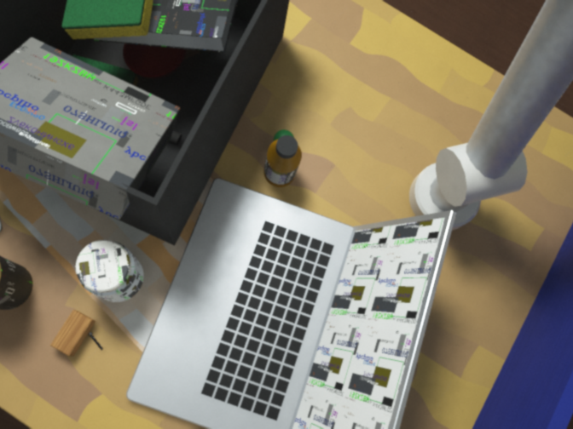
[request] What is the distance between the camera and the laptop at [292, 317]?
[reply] ~786 millimeters
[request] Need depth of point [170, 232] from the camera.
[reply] ~739 millimeters
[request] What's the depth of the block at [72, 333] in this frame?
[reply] ~737 millimeters
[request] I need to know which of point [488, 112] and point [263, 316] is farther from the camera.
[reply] Point [263, 316]
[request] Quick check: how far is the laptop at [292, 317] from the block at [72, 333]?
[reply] ~303 millimeters
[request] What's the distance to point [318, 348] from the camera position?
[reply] ~770 millimeters
